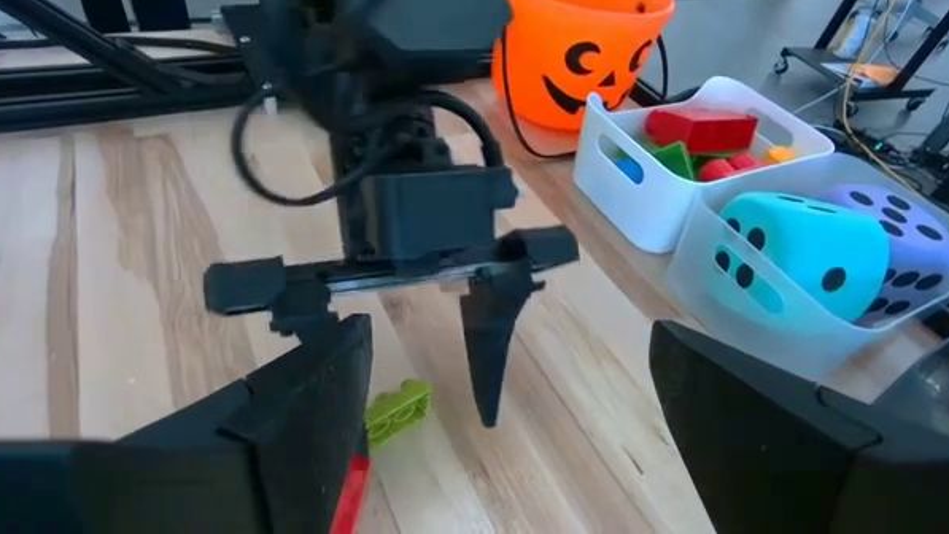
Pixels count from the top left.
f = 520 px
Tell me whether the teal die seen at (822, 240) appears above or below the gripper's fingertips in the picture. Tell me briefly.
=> In the picture, the teal die seen at (822, 240) is above the gripper's fingertips.
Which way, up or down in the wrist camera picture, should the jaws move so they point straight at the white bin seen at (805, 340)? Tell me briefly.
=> Should be down.
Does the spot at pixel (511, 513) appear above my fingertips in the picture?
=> No.
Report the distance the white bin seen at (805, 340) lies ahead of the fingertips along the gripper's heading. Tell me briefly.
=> 18.4 centimetres more.
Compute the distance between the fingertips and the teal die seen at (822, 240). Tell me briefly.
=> Approximately 30.4 centimetres.
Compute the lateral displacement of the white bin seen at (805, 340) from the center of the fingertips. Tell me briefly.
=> 20.0 centimetres to the right.
